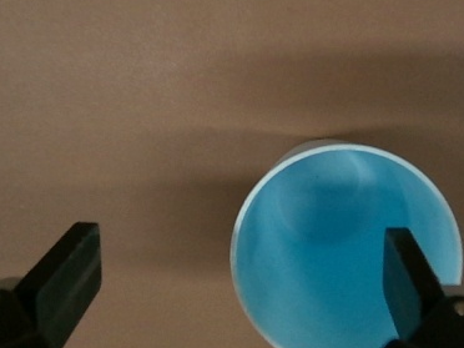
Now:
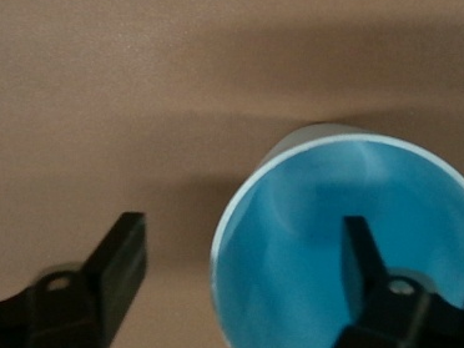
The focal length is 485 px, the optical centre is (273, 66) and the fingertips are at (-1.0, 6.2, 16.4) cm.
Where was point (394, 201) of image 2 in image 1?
[382, 206]
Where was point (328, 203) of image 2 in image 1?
[326, 207]
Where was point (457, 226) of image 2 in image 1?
[431, 228]
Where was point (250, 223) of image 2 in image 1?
[258, 221]
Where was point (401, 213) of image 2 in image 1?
[387, 216]
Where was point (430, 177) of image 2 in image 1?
[411, 185]
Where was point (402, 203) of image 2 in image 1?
[388, 208]
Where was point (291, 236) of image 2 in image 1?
[293, 234]
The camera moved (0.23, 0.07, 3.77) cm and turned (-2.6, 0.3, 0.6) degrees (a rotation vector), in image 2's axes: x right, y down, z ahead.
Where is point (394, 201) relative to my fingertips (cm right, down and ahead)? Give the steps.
In image 1: (382, 206)
Lens distortion: small
Corrected for the turn = (382, 206) rotated by (2.6, -0.3, -0.6) degrees = (379, 181)
Shift in y = 181 − 201 = -20 px
Pixels from centre = 181 − 66 = 115 px
Depth = (focal length × move down − pixels from centre × move ahead) ÷ shift = (485 × 0.07 − 115 × 3.77) ÷ (-20) = (33.95 − 433.55) ÷ (-20) = -399.6 ÷ (-20) = 20.0 cm
Right of the camera = (x − centre x) × depth ÷ focal length = (394 − 273) × 20.0 ÷ 485 = 5.0 cm
Down from the camera = (y − centre y) × depth ÷ focal length = (201 − 66) × 20.0 ÷ 485 = 5.6 cm
From the fingertips = (right, down, depth) − fingertips = (5.0, 5.6, 20.0) − (-1.0, 6.2, 16.4) = (6.0, -0.6, 3.6) cm
Between the fingers? no
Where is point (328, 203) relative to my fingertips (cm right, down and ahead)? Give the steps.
In image 1: (326, 207)
Lens distortion: small
Corrected for the turn = (326, 207) rotated by (2.6, -0.3, -0.6) degrees = (324, 183)
Shift in y = 183 − 203 = -20 px
Pixels from centre = 183 − 66 = 117 px
Depth = (focal length × move down − pixels from centre × move ahead) ÷ shift = (485 × 0.07 − 117 × 3.77) ÷ (-20) = (33.95 − 441.09) ÷ (-20) = -407.14 ÷ (-20) = 20.4 cm
Right of the camera = (x − centre x) × depth ÷ focal length = (328 − 273) × 20.4 ÷ 485 = 2.3 cm
Down from the camera = (y − centre y) × depth ÷ focal length = (203 − 66) × 20.4 ÷ 485 = 5.8 cm
From the fingertips = (right, down, depth) − fingertips = (2.3, 5.8, 20.4) − (-1.0, 6.2, 16.4) = (3.3, -0.4, 4.0) cm
Between the fingers? no
